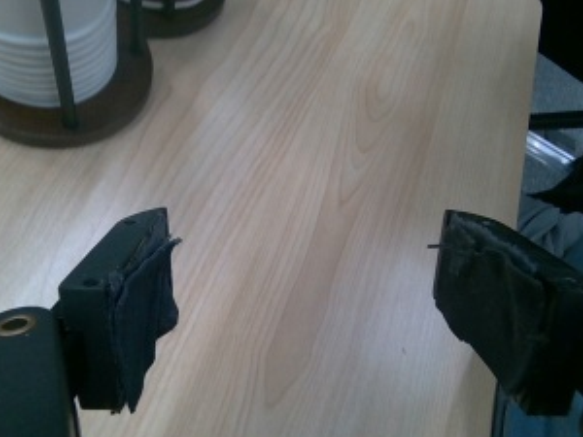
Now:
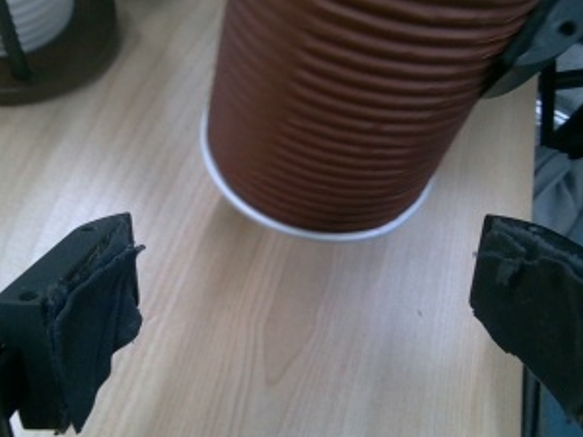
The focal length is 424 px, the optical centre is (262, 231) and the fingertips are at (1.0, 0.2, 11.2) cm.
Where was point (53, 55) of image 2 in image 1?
[97, 106]
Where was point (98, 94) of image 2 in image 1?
[133, 140]
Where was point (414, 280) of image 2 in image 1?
[401, 321]
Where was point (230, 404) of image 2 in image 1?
[233, 423]
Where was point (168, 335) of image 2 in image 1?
[182, 359]
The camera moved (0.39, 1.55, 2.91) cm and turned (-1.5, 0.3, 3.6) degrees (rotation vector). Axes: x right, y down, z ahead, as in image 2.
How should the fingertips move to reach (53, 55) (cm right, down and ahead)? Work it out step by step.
Same point in image 1: (97, 106)
Lens distortion: small
Corrected for the turn = (97, 106) rotated by (1.5, -0.3, -3.6) degrees = (85, 104)
Shift in y = 104 - 55 = 49 px
Pixels from centre = 104 - 231 = -127 px
Depth = (focal length · move down - pixels from centre · move ahead) / shift = (424 · 1.55 - (-127) · 2.91) / 49 = (657.2 - (-369.57)) / 49 = 1026.77 / 49 = 21.0 cm
Right of the camera ≈ -10.5 cm
Down from the camera ≈ -8.8 cm
From the fingertips = (right, down, depth) - fingertips = (-10.5, -8.8, 21.0) - (1.0, 0.2, 11.2) = (-11.5, -9.0, 9.8) cm
Would the fingertips close on that exact spot? no
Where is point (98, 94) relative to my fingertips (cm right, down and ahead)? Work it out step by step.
Same point in image 1: (133, 140)
Lens distortion: small
Corrected for the turn = (133, 140) rotated by (1.5, -0.3, -3.6) degrees = (124, 137)
Shift in y = 137 - 94 = 43 px
Pixels from centre = 137 - 231 = -94 px
Depth = (focal length · move down - pixels from centre · move ahead) / shift = (424 · 1.55 - (-94) · 2.91) / 43 = (657.2 - (-273.54)) / 43 = 930.74 / 43 = 21.6 cm
Right of the camera = (x - centre x) · depth / focal length = (98 - 262) · 21.6 / 424 = -8.4 cm
Down from the camera = (y - centre y) · depth / focal length = (94 - 231) · 21.6 / 424 = -7.0 cm
From the fingertips = (right, down, depth) - fingertips = (-8.4, -7.0, 21.6) - (1.0, 0.2, 11.2) = (-9.4, -7.2, 10.4) cm
Would the fingertips close on that exact spot? no
